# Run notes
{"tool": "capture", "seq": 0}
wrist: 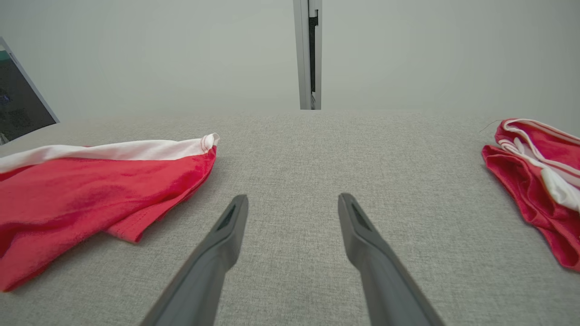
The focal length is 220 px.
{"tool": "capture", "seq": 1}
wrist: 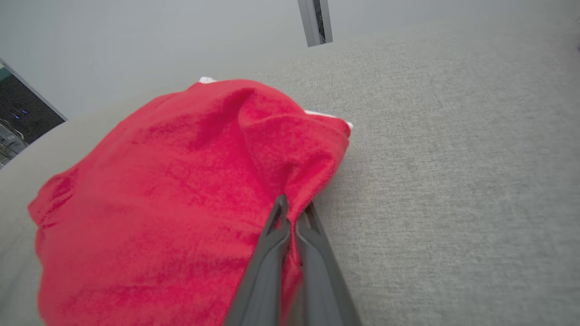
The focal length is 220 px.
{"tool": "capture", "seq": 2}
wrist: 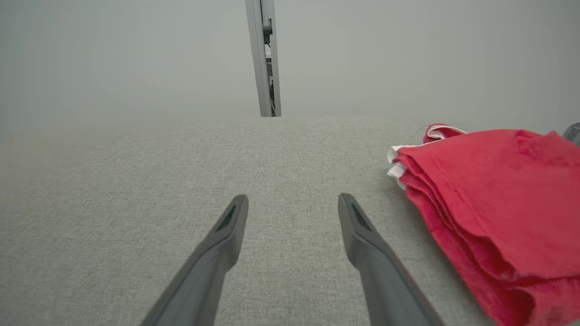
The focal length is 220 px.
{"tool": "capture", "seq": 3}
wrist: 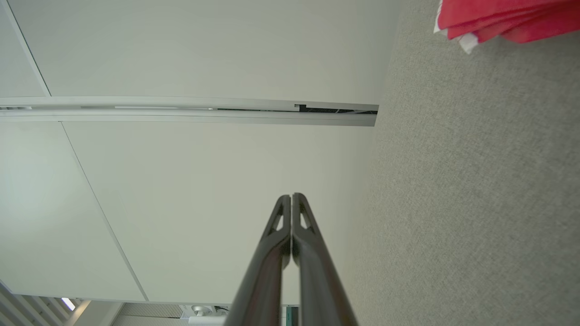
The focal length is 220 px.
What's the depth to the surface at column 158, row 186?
~76.1 centimeters

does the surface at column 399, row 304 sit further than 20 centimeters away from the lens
yep

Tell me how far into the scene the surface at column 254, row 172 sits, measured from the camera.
~74.7 centimeters

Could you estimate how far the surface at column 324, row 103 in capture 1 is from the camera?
~19.0 centimeters

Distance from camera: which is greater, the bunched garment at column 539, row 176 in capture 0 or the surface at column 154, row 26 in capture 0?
the surface at column 154, row 26 in capture 0

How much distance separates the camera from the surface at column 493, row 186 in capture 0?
~20.9 centimeters

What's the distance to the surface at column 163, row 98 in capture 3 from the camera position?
~62.1 centimeters

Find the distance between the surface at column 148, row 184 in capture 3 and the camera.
~75.6 centimeters

